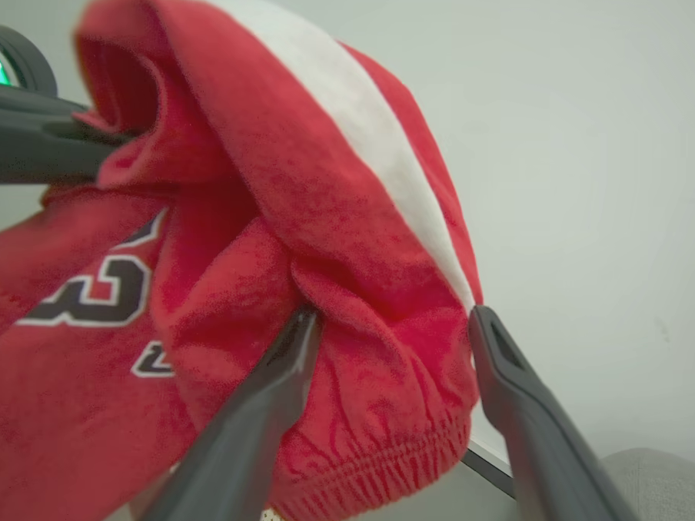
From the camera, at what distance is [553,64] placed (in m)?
0.524

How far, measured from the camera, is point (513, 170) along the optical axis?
1.915 feet

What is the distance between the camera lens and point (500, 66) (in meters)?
0.575

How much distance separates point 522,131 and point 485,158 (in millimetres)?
70

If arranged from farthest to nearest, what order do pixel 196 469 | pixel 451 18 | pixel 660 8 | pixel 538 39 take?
pixel 451 18, pixel 538 39, pixel 660 8, pixel 196 469

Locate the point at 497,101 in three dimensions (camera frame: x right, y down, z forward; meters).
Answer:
(0.239, -0.256, 0.587)

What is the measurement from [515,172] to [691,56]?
0.856 feet

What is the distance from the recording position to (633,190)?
0.479m

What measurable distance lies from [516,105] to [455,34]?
0.528 ft

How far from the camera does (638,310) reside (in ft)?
1.605

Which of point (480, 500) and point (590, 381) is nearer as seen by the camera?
point (590, 381)

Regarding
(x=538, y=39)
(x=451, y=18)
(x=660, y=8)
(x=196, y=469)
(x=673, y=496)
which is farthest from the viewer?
(x=451, y=18)

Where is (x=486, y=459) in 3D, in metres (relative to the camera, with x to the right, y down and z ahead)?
(0.273, 0.398, 0.678)

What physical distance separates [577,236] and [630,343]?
7.27 inches

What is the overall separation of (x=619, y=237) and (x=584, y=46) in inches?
10.88

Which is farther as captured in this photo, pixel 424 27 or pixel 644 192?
pixel 424 27

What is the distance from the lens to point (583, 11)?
0.489 metres

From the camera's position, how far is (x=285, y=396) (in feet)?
0.268

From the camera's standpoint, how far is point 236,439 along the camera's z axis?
0.068 meters

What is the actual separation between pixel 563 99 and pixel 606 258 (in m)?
0.246

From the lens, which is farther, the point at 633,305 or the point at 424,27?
the point at 424,27

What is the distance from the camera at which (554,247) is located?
557mm

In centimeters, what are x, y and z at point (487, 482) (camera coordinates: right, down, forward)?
(28.2, 45.4, 68.8)
